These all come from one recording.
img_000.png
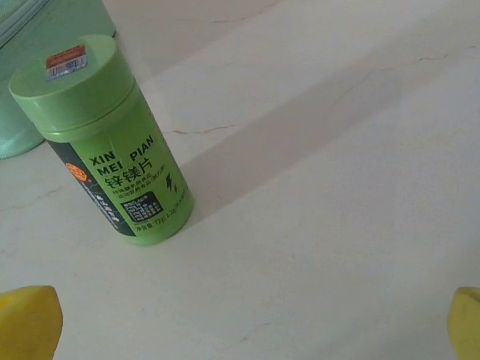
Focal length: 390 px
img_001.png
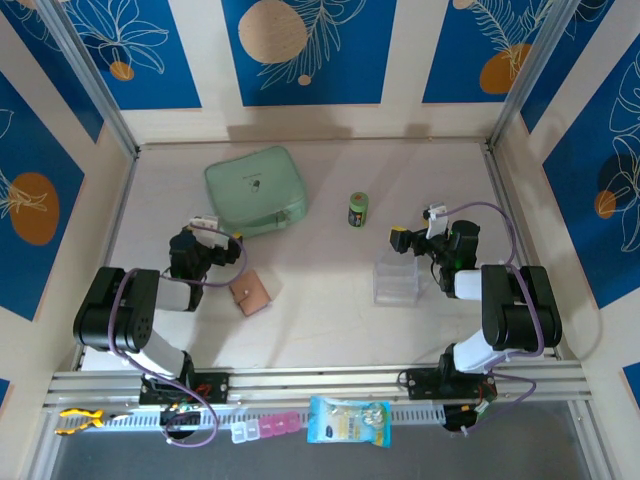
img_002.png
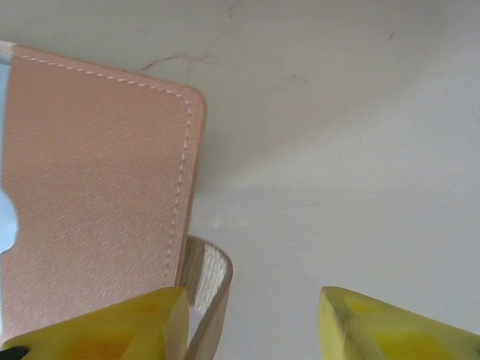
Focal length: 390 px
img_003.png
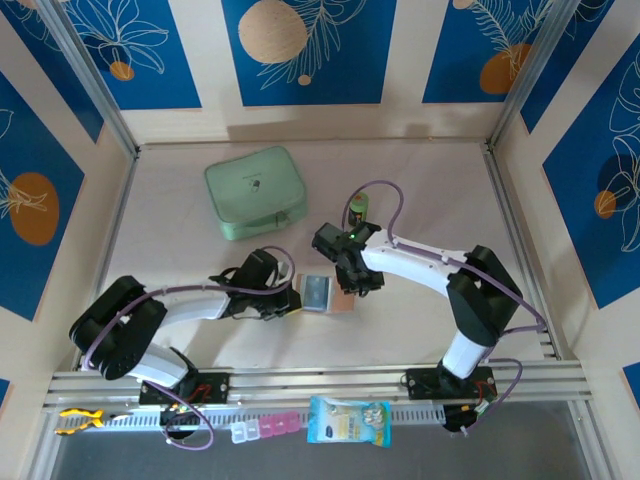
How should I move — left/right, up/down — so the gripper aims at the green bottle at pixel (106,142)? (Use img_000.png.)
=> Left 0.066 meters, up 0.004 meters
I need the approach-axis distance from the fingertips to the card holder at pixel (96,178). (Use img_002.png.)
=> 0.036 meters
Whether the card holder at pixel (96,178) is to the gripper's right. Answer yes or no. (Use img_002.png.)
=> No
